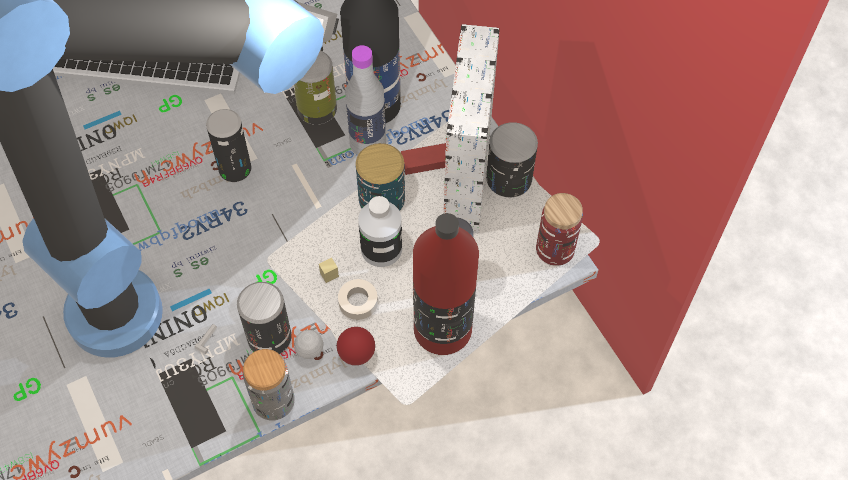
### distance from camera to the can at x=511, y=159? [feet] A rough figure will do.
It's 6 ft away.

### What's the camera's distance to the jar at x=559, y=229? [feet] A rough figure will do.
Looks like 6 ft.

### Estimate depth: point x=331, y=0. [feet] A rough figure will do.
Roughly 7 ft from the viewpoint.

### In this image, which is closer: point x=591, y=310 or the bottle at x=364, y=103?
Looks like the bottle at x=364, y=103.

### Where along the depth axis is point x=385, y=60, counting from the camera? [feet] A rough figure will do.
It's about 6 ft away.

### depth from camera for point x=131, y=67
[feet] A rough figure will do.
Maybe 6 ft.

